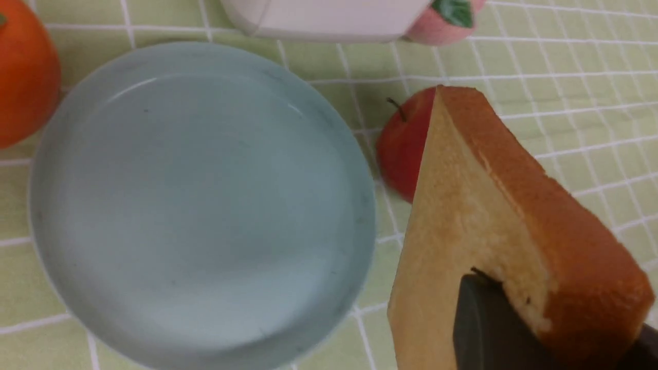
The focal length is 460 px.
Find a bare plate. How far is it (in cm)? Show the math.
Location: (195, 195)
Edge pixels: (29, 206), (375, 206)
Size in the image = 375 - 29 = 346 px
Physical size ~ 18.8 cm
Distance = focal length * physical size / size in the image = 460 * 18.8 / 346 = 25.0 cm
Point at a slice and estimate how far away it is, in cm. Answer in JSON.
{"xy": [478, 221], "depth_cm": 11.6}
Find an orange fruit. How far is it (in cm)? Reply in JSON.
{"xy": [22, 72], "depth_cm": 18.8}
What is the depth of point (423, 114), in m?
0.290
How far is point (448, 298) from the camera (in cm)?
13.9
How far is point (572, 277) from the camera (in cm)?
7.9
